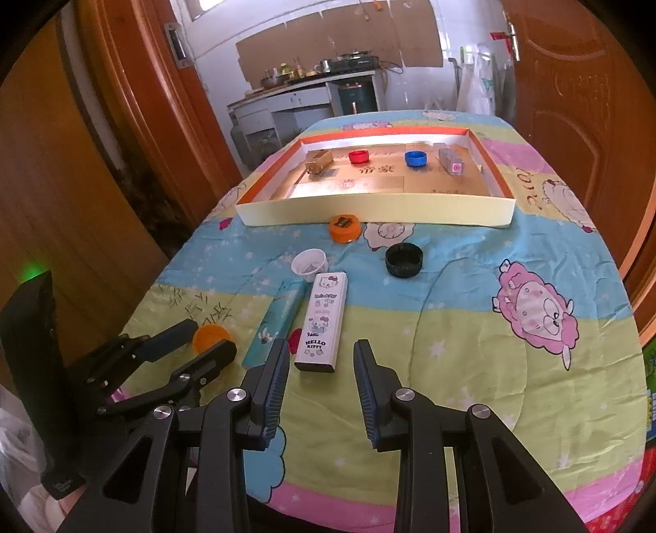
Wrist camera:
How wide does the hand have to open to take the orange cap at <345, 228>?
30 millimeters

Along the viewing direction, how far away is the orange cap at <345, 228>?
232 millimeters

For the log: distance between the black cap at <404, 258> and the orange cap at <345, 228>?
67 millimeters

